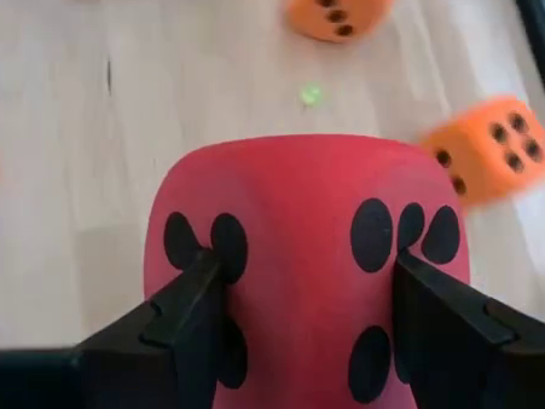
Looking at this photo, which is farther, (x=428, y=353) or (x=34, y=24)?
(x=34, y=24)

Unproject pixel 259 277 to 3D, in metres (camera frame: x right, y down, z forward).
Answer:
(-0.003, 0.017, 0.089)

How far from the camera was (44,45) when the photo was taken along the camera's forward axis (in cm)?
30.1

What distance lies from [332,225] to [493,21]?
49.8 centimetres

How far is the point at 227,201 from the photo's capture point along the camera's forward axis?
96mm

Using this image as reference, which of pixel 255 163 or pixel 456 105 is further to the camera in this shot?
pixel 456 105

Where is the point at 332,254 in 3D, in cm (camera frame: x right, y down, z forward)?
(1.3, 1.1, 8.6)

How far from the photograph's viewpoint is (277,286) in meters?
0.087

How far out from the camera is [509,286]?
1.280ft

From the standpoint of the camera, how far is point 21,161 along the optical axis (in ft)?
0.921

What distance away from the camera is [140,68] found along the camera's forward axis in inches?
12.60

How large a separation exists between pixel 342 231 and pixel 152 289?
6.5 cm

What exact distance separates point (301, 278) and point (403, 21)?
41.2 cm

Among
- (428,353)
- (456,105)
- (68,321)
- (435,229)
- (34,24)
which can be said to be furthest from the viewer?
(456,105)

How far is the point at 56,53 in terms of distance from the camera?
30.2 cm

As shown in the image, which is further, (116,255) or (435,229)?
(116,255)

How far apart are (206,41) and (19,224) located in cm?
20.8

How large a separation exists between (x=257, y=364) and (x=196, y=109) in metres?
0.270

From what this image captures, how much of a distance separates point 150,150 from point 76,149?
0.053 metres

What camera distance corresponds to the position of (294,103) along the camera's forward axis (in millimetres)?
356

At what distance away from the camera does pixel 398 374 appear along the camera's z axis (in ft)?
0.317

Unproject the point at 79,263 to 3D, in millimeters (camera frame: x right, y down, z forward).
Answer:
(-138, 42, 280)

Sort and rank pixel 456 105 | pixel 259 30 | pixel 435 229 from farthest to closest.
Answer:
pixel 456 105, pixel 259 30, pixel 435 229
